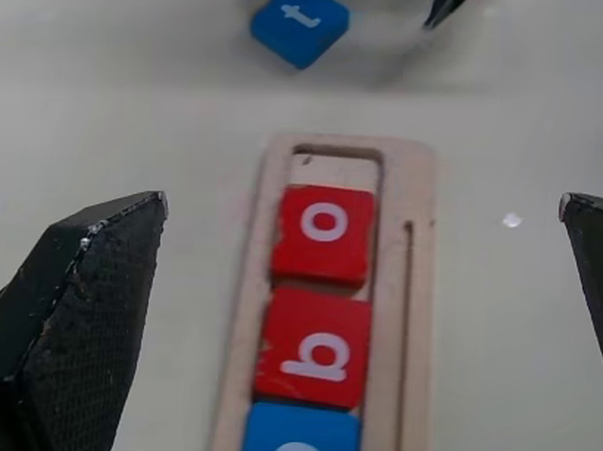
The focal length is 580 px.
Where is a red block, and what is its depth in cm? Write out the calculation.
Pixel: (316, 334)
Opposite edges: (305, 402), (324, 295)
Size in the image = √((324 − 305)² + (402 − 295)²) = 109 px
Physical size ≈ 3.1 cm
Distance = focal length × physical size ÷ size in the image = 580 × 3.1 ÷ 109 = 16.5 cm
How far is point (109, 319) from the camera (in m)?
0.077
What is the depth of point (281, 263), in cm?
18.2
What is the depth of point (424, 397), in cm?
16.7
